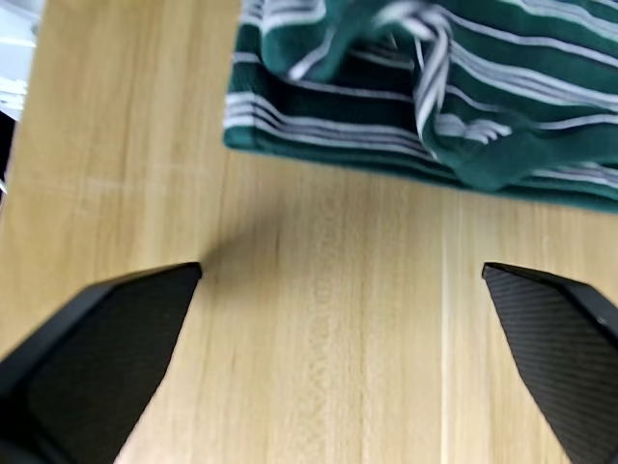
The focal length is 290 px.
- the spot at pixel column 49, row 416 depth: 4.8 cm
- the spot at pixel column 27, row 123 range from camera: 9.6 cm
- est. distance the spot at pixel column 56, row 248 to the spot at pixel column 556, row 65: 21.6 cm
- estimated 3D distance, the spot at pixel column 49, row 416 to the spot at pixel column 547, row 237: 17.6 cm
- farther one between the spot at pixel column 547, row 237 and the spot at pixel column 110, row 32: The spot at pixel column 547, row 237
